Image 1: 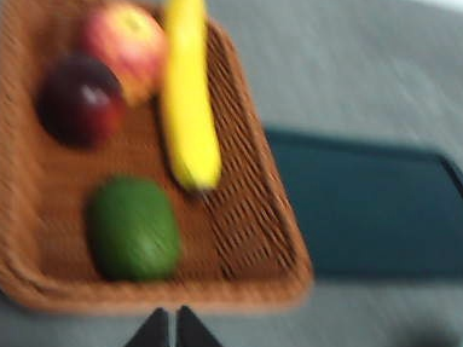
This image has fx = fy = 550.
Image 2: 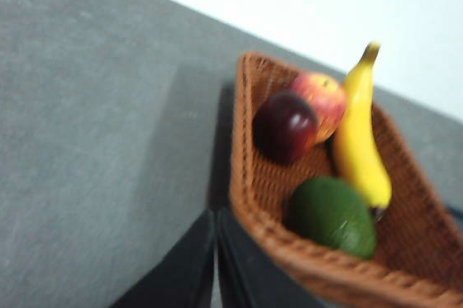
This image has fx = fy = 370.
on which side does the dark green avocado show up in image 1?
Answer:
Left
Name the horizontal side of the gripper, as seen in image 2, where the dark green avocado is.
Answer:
Right
